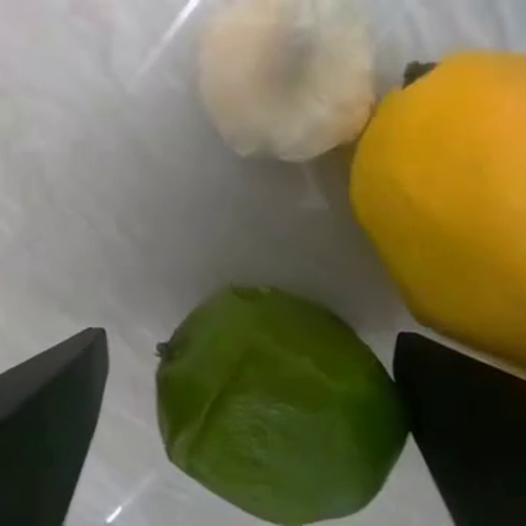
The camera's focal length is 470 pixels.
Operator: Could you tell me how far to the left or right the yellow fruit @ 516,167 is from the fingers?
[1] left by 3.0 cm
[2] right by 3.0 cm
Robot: [2] right by 3.0 cm
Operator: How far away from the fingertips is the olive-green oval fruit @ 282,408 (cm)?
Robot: 2.6 cm.
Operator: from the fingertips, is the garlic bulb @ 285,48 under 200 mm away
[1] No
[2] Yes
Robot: [2] Yes
